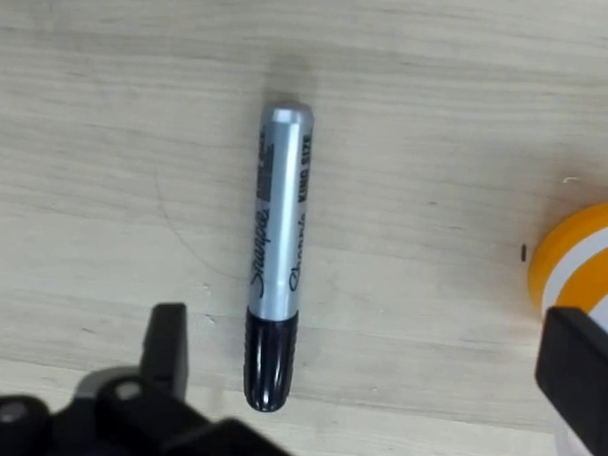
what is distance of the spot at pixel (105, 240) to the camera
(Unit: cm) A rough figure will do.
29 centimetres
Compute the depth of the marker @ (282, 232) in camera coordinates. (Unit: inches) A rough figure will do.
10 inches
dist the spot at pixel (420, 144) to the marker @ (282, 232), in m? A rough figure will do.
0.07 metres
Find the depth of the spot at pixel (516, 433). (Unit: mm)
332 millimetres
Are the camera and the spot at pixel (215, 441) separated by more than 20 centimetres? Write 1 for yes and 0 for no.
0
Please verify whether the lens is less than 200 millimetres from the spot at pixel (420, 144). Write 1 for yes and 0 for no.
0
